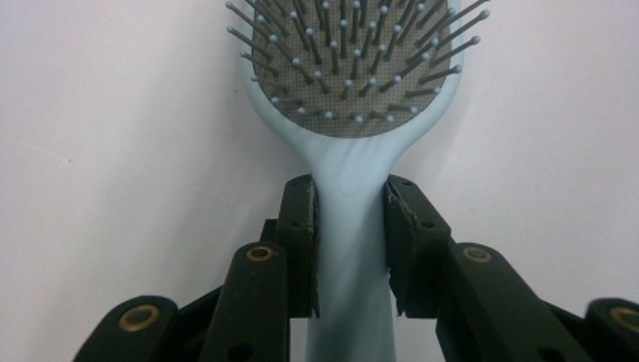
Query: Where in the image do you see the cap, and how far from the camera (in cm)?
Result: not visible
Query: Where in the image can you see the hairbrush?
Result: (354, 113)
